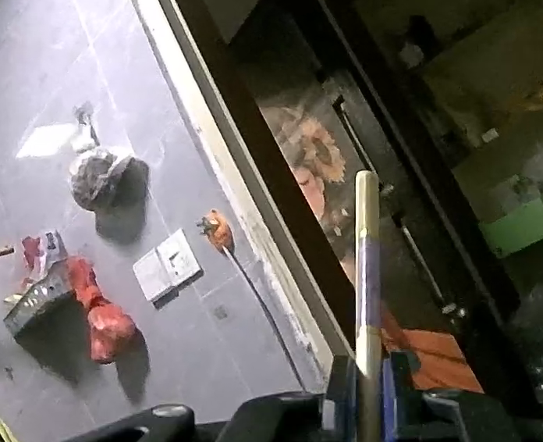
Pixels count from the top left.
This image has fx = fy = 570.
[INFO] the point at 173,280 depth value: 1129mm
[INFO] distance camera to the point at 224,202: 1036mm
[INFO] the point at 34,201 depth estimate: 1411mm
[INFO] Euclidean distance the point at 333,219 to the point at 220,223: 917mm
